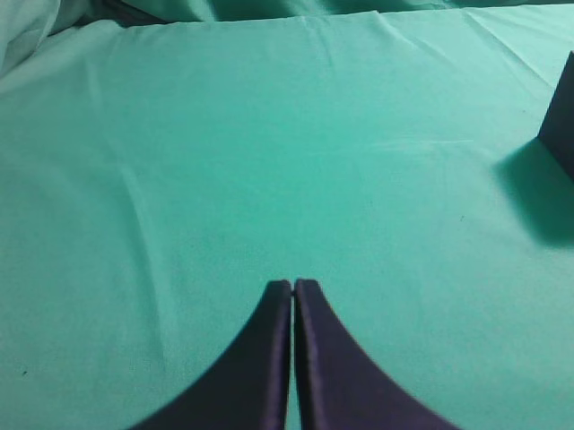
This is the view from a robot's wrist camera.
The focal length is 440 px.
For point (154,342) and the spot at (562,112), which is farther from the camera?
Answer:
The spot at (562,112)
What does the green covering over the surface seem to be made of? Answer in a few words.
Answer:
Fabric or thin sheeting
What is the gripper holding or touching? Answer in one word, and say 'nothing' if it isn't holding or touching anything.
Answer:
Nothing
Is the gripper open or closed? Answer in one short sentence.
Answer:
The gripper looks closed, with its two dark fingers nearly together.
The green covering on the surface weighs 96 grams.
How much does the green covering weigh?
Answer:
The green covering weighs 96 grams.
